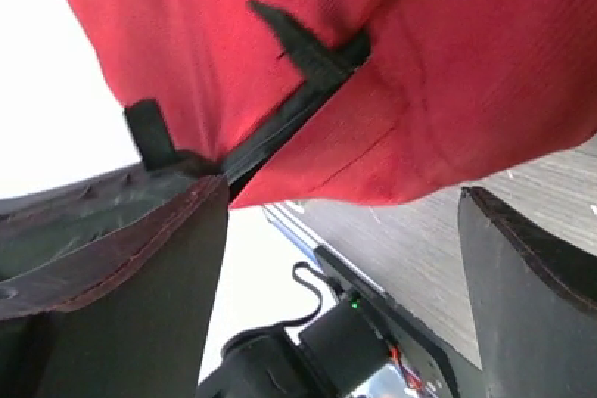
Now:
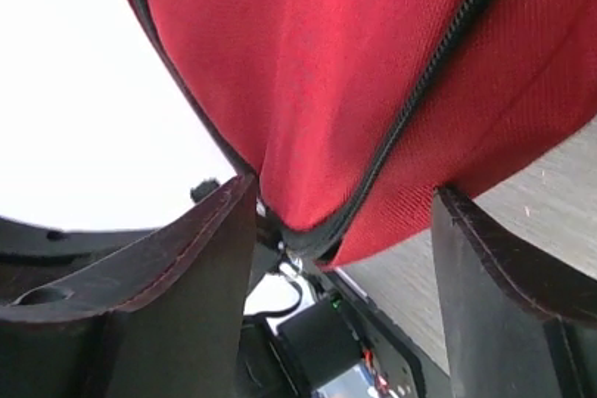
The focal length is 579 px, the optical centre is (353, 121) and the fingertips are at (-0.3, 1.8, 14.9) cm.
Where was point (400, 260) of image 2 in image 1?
[406, 250]
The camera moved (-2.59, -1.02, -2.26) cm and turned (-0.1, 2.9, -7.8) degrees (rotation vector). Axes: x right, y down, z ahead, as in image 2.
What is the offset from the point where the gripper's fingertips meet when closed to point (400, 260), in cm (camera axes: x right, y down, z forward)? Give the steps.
In image 1: (406, 250)
Lens distortion: small
Corrected for the turn = (406, 250) rotated by (0.1, -2.9, 7.8) degrees = (359, 253)
Parallax in x = 359 - 400 = -41 px
Pixels from centre = 359 - 353 = 6 px
Depth = (focal length * move right - pixels from centre * move ahead) / parallax = (579 * (-2.59) - 6 * (-2.26)) / (-41) = (-1499.61 - (-13.56)) / (-41) = -1486.05 / (-41) = 36.2 cm
Right of the camera = (x - centre x) * depth / focal length = (400 - 353) * 36.2 / 579 = 2.9 cm
Down from the camera = (y - centre y) * depth / focal length = (260 - 121) * 36.2 / 579 = 8.7 cm
Offset = (right, down, depth) - fingertips = (2.9, 8.7, 36.2) - (-0.3, 1.8, 14.9) = (3.2, 6.9, 21.3) cm
Between the fingers? no
